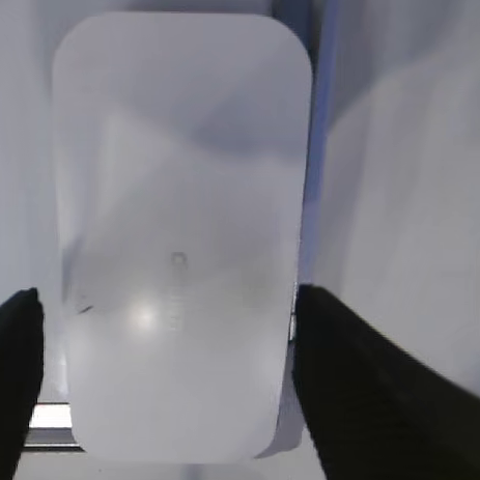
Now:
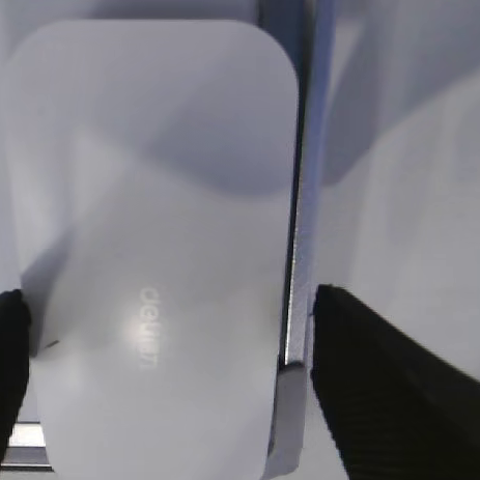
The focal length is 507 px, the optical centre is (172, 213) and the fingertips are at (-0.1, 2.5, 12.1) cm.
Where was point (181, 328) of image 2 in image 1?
[205, 291]
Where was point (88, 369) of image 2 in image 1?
[117, 333]
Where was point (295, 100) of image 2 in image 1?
[309, 82]
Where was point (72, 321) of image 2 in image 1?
[103, 287]
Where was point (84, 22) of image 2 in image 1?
[126, 13]
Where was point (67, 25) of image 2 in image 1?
[111, 16]
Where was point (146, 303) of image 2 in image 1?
[174, 266]
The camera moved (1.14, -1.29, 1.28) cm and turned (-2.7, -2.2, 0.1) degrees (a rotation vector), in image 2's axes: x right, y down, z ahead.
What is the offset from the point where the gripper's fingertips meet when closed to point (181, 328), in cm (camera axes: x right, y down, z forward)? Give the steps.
Same point in image 1: (205, 291)
Lens distortion: small
With the camera's turn undone = (205, 291) rotated by (2.7, 2.2, -0.1) degrees = (224, 267)
Parallax in y = 267 − 328 = -61 px
Pixels from centre = 267 − 213 = 54 px
Depth = (focal length × move down − pixels from centre × move ahead) ÷ parallax = (507 × (-1.29) − 54 × 1.28) ÷ (-61) = (-654.03 − 69.12) ÷ (-61) = -723.15 ÷ (-61) = 11.9 cm
Right of the camera = (x − centre x) × depth ÷ focal length = (181 − 172) × 11.9 ÷ 507 = 0.2 cm
Down from the camera = (y − centre y) × depth ÷ focal length = (328 − 213) × 11.9 ÷ 507 = 2.7 cm
Offset = (right, down, depth) − fingertips = (0.2, 2.7, 11.9) − (-0.1, 2.5, 12.1) = (0.3, 0.2, -0.2) cm
Between the fingers? yes
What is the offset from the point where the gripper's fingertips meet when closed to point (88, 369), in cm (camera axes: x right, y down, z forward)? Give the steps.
Same point in image 1: (117, 333)
Lens distortion: small
With the camera's turn undone = (117, 333) rotated by (2.7, 2.2, -0.1) degrees = (137, 308)
Parallax in y = 308 − 369 = -61 px
Pixels from centre = 308 − 213 = 95 px
Depth = (focal length × move down − pixels from centre × move ahead) ÷ parallax = (507 × (-1.29) − 95 × 1.28) ÷ (-61) = (-654.03 − 121.6) ÷ (-61) = -775.63 ÷ (-61) = 12.7 cm
Right of the camera = (x − centre x) × depth ÷ focal length = (88 − 172) × 12.7 ÷ 507 = -2.1 cm
Down from the camera = (y − centre y) × depth ÷ focal length = (369 − 213) × 12.7 ÷ 507 = 3.9 cm
Offset = (right, down, depth) − fingertips = (-2.1, 3.9, 12.7) − (-0.1, 2.5, 12.1) = (-2.0, 1.4, 0.6) cm
Between the fingers? maybe
